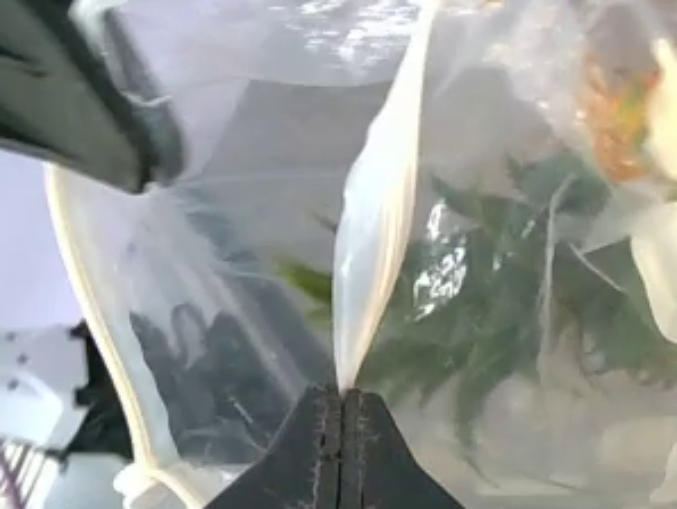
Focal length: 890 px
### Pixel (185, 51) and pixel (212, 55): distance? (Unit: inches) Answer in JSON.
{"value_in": 0.3}

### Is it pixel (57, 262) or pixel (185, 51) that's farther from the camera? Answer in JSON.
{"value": "pixel (57, 262)"}

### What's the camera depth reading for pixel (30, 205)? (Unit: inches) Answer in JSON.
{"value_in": 33.1}

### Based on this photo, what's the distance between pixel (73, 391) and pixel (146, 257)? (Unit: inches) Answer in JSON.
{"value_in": 13.3}

